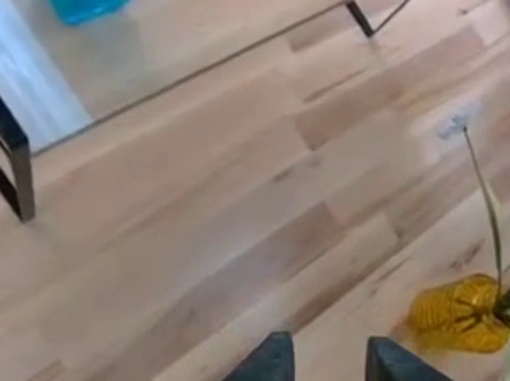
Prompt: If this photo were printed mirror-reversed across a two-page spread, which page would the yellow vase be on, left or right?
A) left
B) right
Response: A)

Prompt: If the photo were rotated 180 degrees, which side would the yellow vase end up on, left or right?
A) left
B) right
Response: A)

